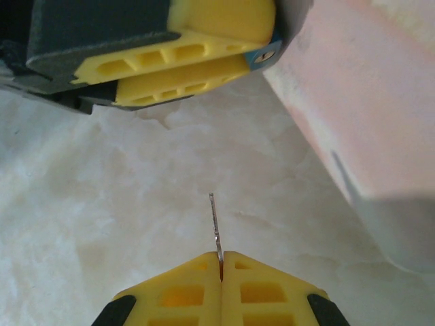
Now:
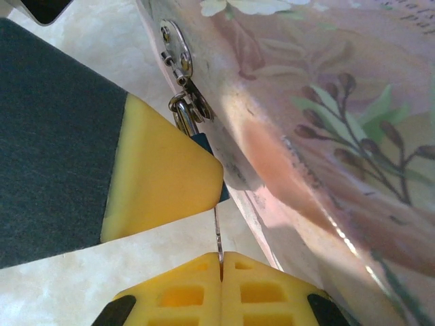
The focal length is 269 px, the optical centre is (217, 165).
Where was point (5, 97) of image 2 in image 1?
out of view
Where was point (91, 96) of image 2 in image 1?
out of view
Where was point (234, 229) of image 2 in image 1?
[273, 131]
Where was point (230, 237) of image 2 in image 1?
[269, 138]
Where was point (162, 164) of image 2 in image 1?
out of view
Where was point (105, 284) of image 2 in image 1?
[154, 185]
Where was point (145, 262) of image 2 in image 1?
[189, 165]
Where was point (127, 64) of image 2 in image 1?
out of view
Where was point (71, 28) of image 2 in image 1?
out of view
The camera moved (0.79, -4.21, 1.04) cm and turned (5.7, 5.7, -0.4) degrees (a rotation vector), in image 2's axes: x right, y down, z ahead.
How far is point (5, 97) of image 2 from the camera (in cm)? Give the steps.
Match in image 1: out of view, so can't triangulate
Estimated depth ~ 5.5 cm
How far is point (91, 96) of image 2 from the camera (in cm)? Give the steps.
Match in image 1: out of view, so can't triangulate
Estimated depth ~ 6.0 cm
